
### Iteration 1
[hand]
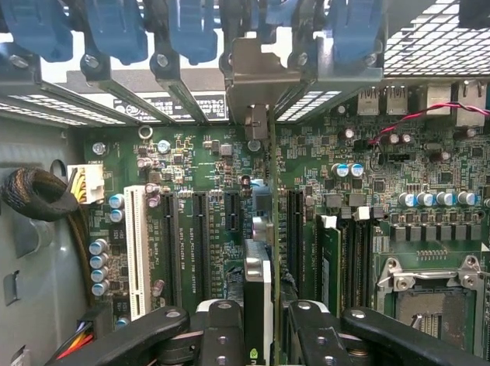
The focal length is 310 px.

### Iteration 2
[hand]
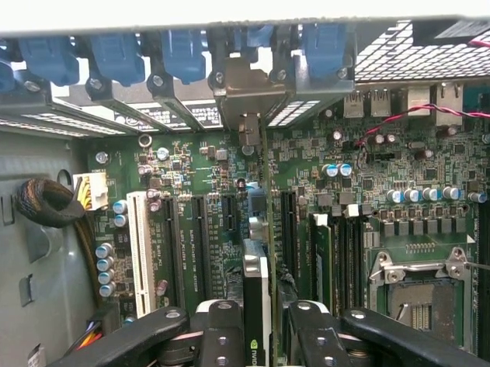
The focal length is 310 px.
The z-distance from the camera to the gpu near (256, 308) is thirteen centimetres.
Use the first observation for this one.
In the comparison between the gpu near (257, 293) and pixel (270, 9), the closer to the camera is pixel (270, 9).
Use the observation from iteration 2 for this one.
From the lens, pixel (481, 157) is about twenty-two centimetres away.
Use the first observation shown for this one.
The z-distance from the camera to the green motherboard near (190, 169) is twenty centimetres.
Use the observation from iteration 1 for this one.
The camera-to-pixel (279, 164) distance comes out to twenty centimetres.
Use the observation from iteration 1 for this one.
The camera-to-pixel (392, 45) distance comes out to twelve centimetres.
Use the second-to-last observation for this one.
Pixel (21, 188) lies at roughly thirteen centimetres from the camera.
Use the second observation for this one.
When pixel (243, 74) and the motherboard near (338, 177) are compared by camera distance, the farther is the motherboard near (338, 177).
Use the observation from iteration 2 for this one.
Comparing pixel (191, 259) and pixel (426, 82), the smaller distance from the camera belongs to pixel (426, 82).
